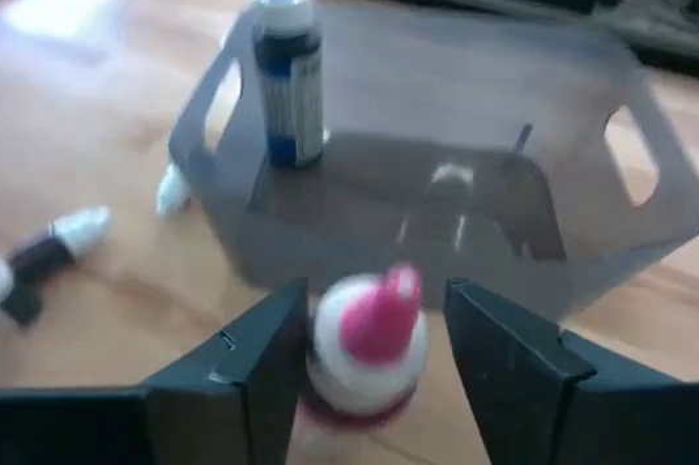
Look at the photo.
### To make 'the white cap seen at column 285, row 21 is ___ the camera than the pink-capped bottle seen at column 366, row 359' true, which would you put in the blank, closer to or farther from?
Farther from

### If the white cap seen at column 285, row 21 slid straight away from the gripper, which way would it move across this image, left or right?
Left

### During a left-to-right gripper sweep in the camera's view, is the white cap seen at column 285, row 21 reached after or before the gripper's present spot?
Before

### To make 'the pink-capped bottle seen at column 366, row 359 is ___ the camera than the white cap seen at column 285, row 21' false, which would you put in the blank, farther from or closer to?
Farther from

